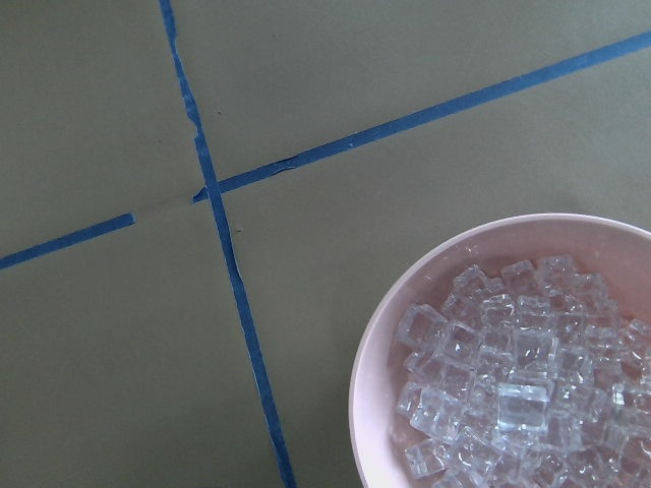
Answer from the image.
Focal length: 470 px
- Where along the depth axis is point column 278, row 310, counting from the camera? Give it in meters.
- 0.359 m.
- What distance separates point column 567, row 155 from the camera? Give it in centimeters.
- 32.7 cm.
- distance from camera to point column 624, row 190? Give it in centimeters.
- 31.9 cm.
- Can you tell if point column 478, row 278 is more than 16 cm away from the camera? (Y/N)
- Y.
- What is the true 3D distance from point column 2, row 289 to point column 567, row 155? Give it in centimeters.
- 46.5 cm.
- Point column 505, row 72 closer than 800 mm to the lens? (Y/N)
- Y.
